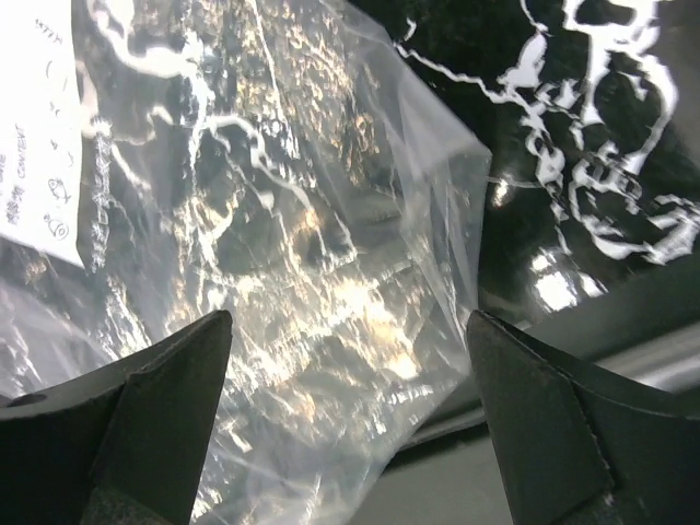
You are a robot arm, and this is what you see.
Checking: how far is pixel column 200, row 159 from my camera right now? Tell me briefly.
About 18.6 centimeters from the camera.
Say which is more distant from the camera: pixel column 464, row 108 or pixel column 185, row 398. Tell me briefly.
The farther one is pixel column 464, row 108.
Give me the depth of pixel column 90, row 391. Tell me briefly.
I'd say 8.3 centimeters.
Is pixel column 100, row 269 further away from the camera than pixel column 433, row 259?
Yes
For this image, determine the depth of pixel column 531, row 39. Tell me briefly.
Roughly 14.5 centimeters from the viewpoint.
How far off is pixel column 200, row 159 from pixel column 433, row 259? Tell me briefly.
It's about 10.9 centimeters.
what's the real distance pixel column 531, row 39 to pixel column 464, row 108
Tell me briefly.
roughly 3.0 centimeters
